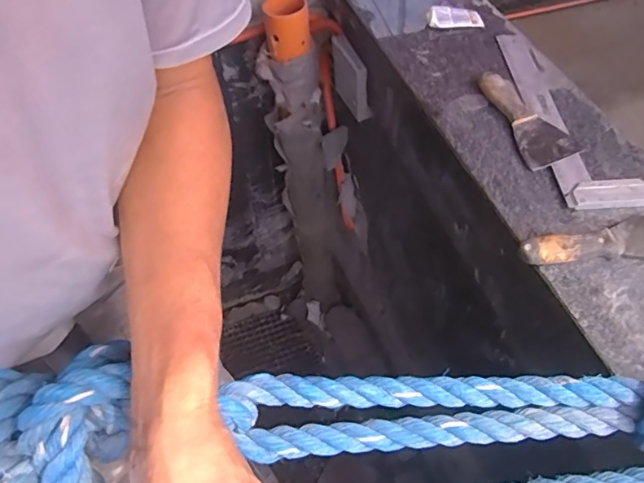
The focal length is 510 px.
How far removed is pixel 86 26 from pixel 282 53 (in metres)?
0.811

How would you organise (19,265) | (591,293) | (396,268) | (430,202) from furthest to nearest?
(396,268)
(430,202)
(591,293)
(19,265)

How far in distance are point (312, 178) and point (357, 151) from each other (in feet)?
0.502

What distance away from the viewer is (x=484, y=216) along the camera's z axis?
2.072 feet

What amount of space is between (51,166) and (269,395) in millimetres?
211

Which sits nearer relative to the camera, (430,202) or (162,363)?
(162,363)

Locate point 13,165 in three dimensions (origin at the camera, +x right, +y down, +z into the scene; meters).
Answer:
(-0.130, -0.032, 0.217)

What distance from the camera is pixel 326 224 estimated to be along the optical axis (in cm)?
149.3

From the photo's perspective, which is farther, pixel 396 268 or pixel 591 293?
pixel 396 268

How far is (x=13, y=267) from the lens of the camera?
0.857 feet

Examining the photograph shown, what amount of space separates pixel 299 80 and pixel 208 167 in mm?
746

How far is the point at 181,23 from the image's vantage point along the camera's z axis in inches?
11.39

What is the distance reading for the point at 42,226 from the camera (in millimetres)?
256

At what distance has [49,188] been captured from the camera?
0.245m

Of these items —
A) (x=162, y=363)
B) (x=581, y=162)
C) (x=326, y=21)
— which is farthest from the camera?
(x=326, y=21)

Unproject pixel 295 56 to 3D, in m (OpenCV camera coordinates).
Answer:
(-0.050, -0.360, 0.986)

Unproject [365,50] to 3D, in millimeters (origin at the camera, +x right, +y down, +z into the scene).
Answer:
(76, -335, 885)

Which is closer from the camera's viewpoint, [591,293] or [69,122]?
[69,122]

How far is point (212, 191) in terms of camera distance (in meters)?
0.343

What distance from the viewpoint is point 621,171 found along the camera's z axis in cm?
63.0

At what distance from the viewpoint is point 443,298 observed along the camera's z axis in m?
0.994

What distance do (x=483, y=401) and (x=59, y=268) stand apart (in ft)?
0.953

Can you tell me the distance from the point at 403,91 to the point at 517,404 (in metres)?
0.538
